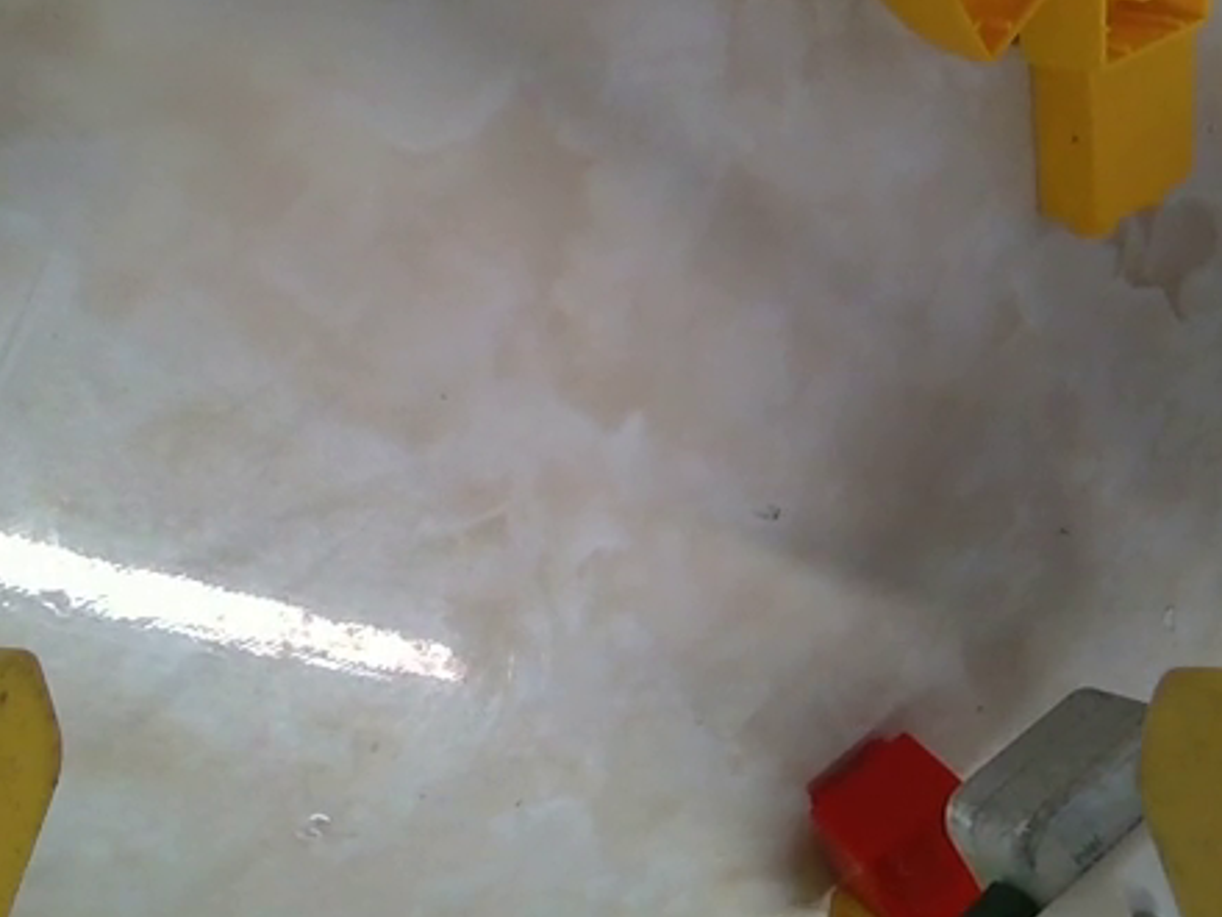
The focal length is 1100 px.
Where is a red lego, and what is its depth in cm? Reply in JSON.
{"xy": [901, 835], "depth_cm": 25.1}
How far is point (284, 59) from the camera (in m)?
0.154
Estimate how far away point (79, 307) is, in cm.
15.1
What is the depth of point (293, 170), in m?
0.159
